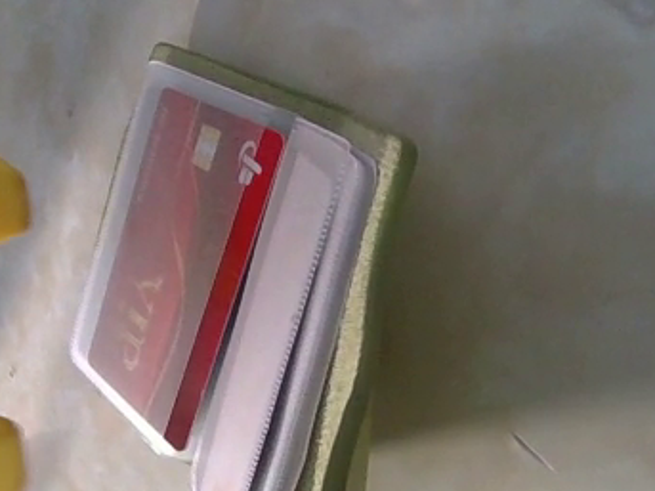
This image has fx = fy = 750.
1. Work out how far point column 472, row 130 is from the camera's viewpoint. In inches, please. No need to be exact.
Roughly 6 inches.
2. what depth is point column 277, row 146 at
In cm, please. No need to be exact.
Looks like 18 centimetres.
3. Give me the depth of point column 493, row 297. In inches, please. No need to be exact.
Looks like 6 inches.
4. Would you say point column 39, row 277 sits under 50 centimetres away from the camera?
Yes
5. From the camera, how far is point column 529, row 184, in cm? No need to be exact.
Its depth is about 15 centimetres.
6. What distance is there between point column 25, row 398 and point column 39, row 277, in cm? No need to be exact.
Best guess: 5 centimetres.
